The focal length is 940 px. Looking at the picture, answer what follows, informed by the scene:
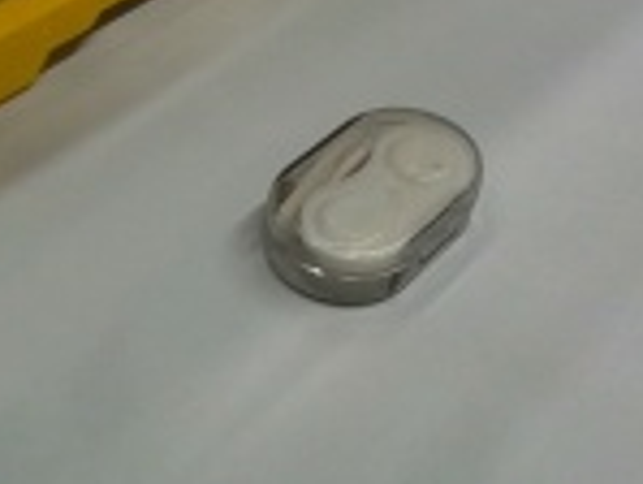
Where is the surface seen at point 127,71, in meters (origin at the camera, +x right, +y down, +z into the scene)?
(-0.064, -0.056, 0.299)

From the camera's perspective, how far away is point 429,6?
336mm

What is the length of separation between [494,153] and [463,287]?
54mm

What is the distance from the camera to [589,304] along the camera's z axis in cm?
24.7

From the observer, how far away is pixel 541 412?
0.22 m

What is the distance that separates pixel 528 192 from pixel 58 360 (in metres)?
0.14

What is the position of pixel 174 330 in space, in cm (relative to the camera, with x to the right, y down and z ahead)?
(-3.7, 2.2, 22.9)

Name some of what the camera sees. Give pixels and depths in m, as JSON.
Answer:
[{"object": "case", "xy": [373, 205], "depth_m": 0.240}]

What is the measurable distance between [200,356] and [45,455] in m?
0.04

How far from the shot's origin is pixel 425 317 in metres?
0.24

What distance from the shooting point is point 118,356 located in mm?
222

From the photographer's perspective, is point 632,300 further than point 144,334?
Yes

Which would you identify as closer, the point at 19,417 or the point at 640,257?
the point at 19,417

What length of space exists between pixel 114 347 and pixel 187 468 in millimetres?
38

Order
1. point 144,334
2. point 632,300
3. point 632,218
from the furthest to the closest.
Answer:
point 632,218
point 632,300
point 144,334

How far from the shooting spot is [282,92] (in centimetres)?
29.6

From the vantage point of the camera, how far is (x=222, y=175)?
0.881 ft

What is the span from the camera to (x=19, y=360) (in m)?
0.22
